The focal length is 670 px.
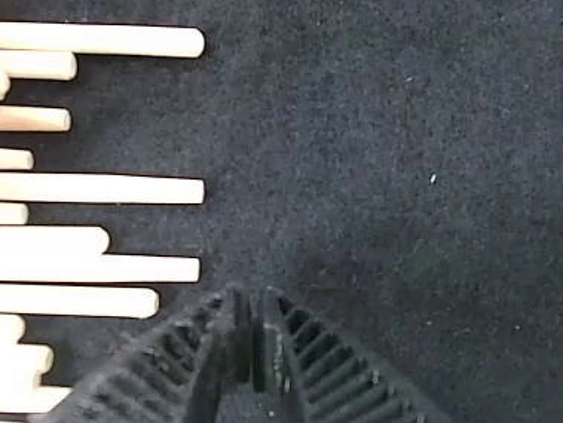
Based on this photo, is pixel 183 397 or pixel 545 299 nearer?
pixel 183 397

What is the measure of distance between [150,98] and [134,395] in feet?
0.23

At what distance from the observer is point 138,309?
144mm

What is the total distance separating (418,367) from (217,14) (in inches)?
3.43

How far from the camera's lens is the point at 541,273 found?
0.14m

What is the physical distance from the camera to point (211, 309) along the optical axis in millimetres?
123

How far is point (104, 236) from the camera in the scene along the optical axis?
0.474ft

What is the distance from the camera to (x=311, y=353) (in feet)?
0.37

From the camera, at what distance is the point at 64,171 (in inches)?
5.78

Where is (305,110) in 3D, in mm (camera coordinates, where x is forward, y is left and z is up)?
(147, -5, 22)

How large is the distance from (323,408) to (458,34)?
0.290 feet

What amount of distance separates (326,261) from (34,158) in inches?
2.63

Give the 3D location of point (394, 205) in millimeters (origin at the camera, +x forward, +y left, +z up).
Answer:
(148, -25, 1)

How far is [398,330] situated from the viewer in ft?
0.46

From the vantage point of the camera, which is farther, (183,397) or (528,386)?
(528,386)

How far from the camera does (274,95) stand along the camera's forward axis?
0.15m

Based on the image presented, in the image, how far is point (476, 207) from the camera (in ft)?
0.48

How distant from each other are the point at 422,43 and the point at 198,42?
4.9 centimetres

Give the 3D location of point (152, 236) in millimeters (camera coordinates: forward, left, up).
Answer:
(147, 28, -5)
